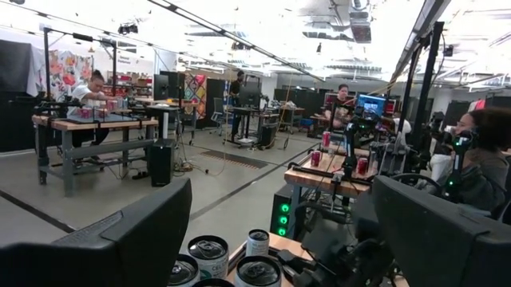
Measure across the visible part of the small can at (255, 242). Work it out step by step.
Real size ~ 5.5 cm
Edges: (247, 242), (268, 242)
Size in pixels = 268 - 247 = 21 px
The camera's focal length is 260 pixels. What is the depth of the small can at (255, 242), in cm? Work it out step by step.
Depth = focal length * real size / size in pixels = 260 * 5.5 / 21 = 68.1 cm
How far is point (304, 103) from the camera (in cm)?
597.7
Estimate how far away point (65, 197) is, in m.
2.93
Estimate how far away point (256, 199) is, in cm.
348.1
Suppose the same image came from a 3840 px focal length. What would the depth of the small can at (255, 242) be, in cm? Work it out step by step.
Depth = focal length * real size / size in pixels = 3840 * 5.5 / 21 = 1005.7 cm
